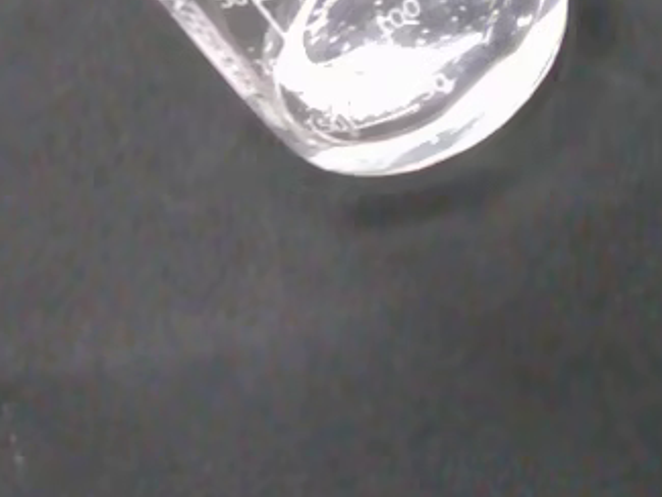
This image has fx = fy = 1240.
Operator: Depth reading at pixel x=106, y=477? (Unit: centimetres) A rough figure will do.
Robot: 22 cm
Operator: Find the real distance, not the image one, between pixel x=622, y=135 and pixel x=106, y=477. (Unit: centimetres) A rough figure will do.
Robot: 11 cm
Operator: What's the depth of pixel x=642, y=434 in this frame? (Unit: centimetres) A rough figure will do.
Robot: 18 cm
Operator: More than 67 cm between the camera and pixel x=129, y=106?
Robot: nope
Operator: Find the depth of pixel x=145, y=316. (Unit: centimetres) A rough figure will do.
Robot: 24 cm
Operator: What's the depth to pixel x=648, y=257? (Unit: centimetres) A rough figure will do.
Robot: 19 cm
